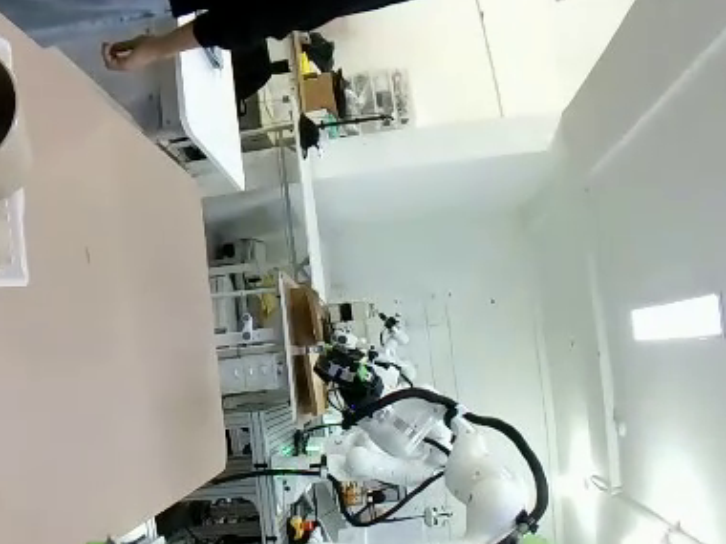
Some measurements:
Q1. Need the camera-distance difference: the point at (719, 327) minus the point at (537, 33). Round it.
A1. -2.1 m

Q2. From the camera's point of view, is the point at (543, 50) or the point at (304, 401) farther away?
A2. the point at (543, 50)

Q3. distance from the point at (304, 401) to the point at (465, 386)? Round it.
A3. 2.2 m

